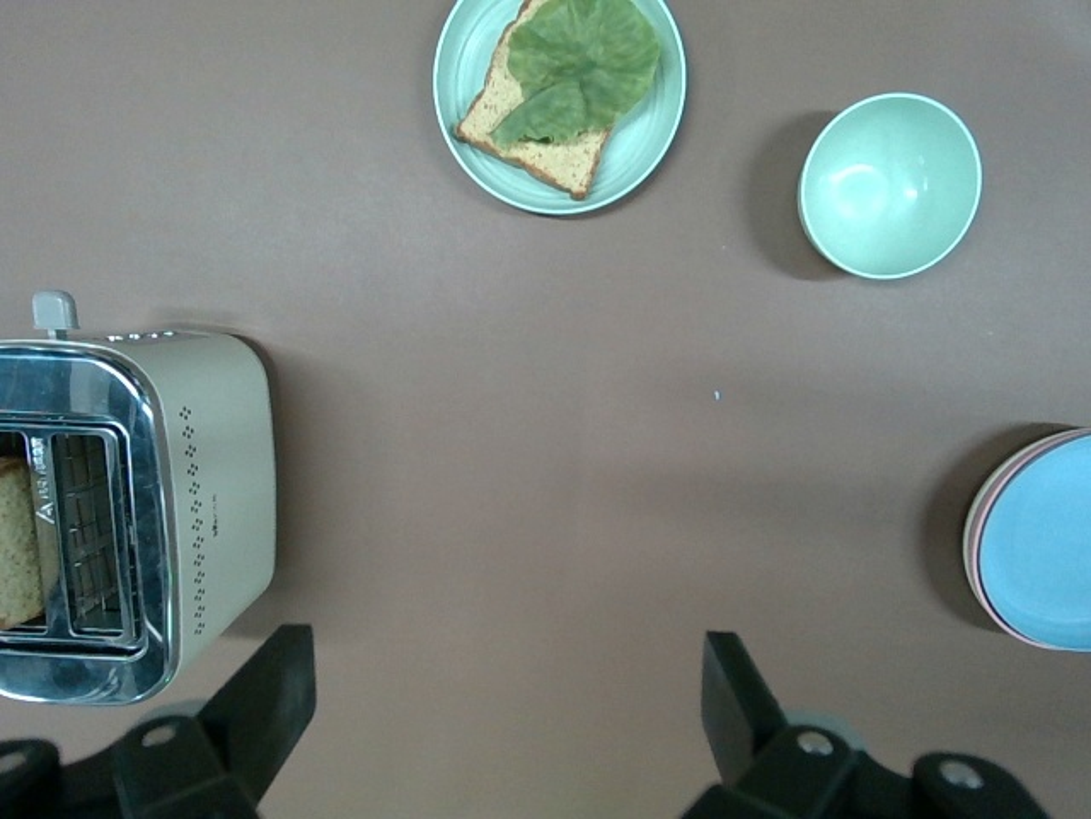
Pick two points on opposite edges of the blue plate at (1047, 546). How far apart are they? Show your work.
Real size ≈ 16.5 cm
Edge pixels: (1033, 458), (1033, 642)
Size in the image = 642 - 458 = 184 px
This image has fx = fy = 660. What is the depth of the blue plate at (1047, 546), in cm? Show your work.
Depth = focal length * real size / size in the image = 660 * 16.5 / 184 = 59.2 cm
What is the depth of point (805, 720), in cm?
62.8
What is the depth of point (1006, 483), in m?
0.55
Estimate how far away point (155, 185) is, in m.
0.56
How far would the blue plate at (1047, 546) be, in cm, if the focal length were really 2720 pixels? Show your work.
Depth = focal length * real size / size in the image = 2720 * 16.5 / 184 = 243.9 cm
